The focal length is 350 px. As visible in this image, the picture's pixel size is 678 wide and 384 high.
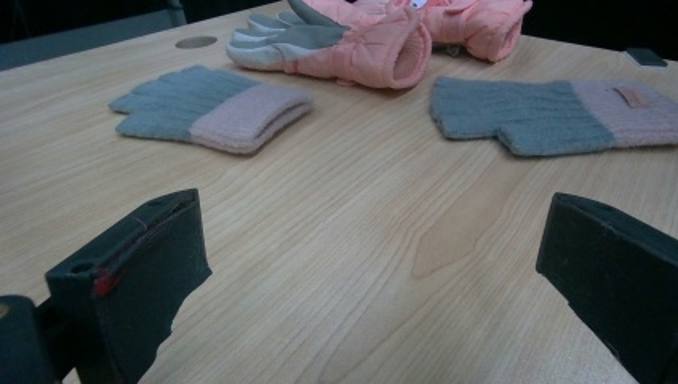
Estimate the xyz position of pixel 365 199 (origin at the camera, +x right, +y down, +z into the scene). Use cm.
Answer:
(1.4, 0.4, 19.2)

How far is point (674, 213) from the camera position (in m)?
0.177

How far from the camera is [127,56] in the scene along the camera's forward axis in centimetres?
39.3

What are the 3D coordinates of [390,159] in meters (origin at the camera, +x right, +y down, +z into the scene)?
(0.033, -0.021, 0.221)

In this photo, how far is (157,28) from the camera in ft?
4.756

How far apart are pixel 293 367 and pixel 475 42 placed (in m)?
0.323

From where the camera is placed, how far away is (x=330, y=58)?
291 millimetres

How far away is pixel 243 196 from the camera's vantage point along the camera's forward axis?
0.198m

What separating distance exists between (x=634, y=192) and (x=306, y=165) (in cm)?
18.6

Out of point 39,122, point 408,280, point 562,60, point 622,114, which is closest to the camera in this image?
point 408,280

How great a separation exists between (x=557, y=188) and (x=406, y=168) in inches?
3.32

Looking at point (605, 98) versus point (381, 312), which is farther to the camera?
point (605, 98)

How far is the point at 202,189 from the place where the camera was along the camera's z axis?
0.666 ft

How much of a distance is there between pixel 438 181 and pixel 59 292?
7.11 inches

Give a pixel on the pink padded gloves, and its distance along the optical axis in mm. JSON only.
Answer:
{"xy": [360, 44], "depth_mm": 280}

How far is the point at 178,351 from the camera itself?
129 millimetres

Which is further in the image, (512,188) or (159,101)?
(159,101)

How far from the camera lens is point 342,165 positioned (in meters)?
0.217
